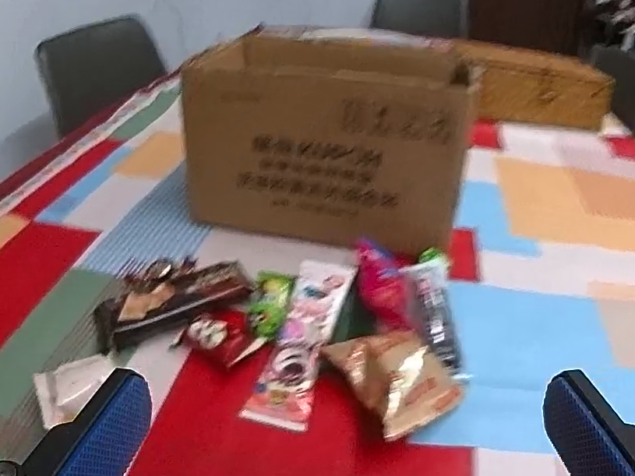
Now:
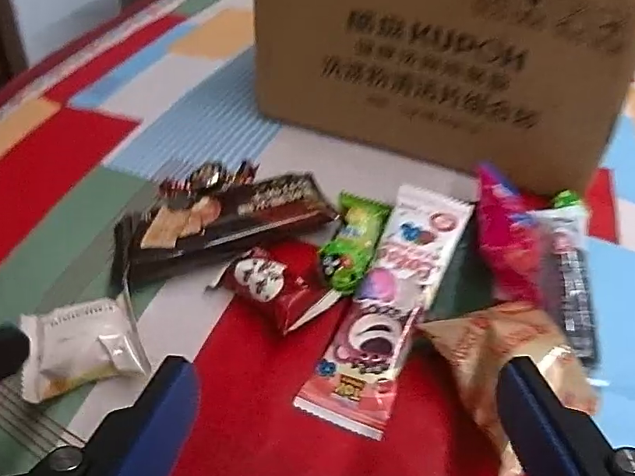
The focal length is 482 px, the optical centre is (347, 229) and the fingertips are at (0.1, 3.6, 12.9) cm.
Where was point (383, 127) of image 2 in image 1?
[286, 220]
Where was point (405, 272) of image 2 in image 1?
[309, 318]
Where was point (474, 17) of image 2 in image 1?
[342, 132]
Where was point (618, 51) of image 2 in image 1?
[447, 141]
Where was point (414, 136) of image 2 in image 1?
[309, 224]
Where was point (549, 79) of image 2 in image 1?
[402, 170]
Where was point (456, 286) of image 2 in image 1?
[350, 324]
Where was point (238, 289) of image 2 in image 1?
[193, 344]
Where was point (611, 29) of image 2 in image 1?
[439, 126]
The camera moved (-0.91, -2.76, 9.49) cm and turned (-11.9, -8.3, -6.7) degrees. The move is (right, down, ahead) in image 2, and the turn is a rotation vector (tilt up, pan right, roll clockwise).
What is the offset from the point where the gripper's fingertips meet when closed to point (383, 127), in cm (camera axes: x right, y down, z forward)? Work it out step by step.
In image 1: (286, 220)
Lens distortion: small
Without the rotation = (286, 220) rotated by (11.9, 8.3, 6.7) degrees = (363, 115)
Disparity in x = 363 − 383 = -20 px
Pixels from centre = 363 − 347 = 16 px
Depth = (focal length × move right − pixels from centre × move ahead) ÷ disparity = (482 × (-0.91) − 16 × 9.49) ÷ (-20) = (-438.62 − 151.84) ÷ (-20) = -590.46 ÷ (-20) = 29.5 cm
Right of the camera ≈ 2.3 cm
Down from the camera ≈ -6.4 cm
Offset = (right, down, depth) − fingertips = (2.3, -6.4, 29.5) − (0.1, 3.6, 12.9) = (2.2, -10.0, 16.6) cm
If I closed now, would that point be between the fingertips? no
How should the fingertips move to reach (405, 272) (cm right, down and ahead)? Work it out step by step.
In image 1: (309, 318)
Lens distortion: small
Without the rotation = (309, 318) rotated by (11.9, 8.3, 6.7) degrees = (375, 216)
Disparity in y = 216 − 272 = -56 px
Pixels from centre = 216 − 229 = -13 px
Depth = (focal length × move down − pixels from centre × move ahead) ÷ disparity = (482 × (-2.76) − (-13) × 9.49) ÷ (-56) = (-1330.32 − (-123.37)) ÷ (-56) = -1206.95 ÷ (-56) = 21.6 cm
Right of the camera = (x − centre x) × depth ÷ focal length = (405 − 347) × 21.6 ÷ 482 = 2.6 cm
Down from the camera = (y − centre y) × depth ÷ focal length = (272 − 229) × 21.6 ÷ 482 = 1.9 cm
Offset = (right, down, depth) − fingertips = (2.6, 1.9, 21.6) − (0.1, 3.6, 12.9) = (2.5, -1.7, 8.7) cm
If I closed now, would that point be between the fingertips? no
